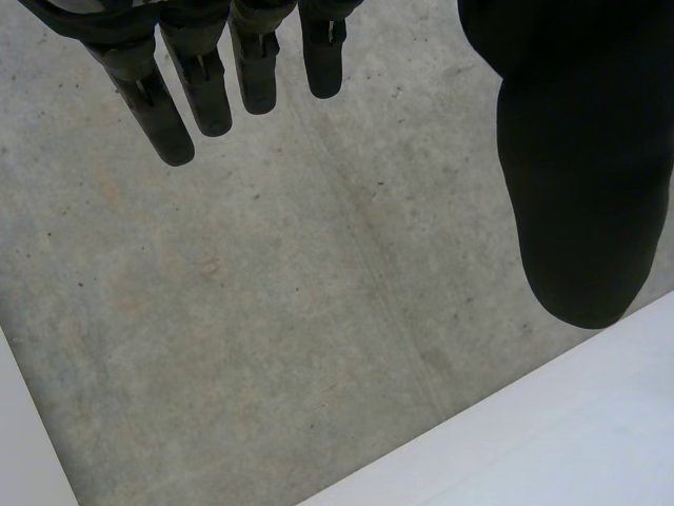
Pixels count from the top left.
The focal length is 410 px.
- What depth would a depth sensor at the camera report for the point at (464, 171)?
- 30.3 in
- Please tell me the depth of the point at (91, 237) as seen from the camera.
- 25.9 in
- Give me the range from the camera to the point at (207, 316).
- 26.6 in
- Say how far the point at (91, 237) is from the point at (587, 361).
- 33.2 in
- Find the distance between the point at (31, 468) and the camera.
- 22.3 in
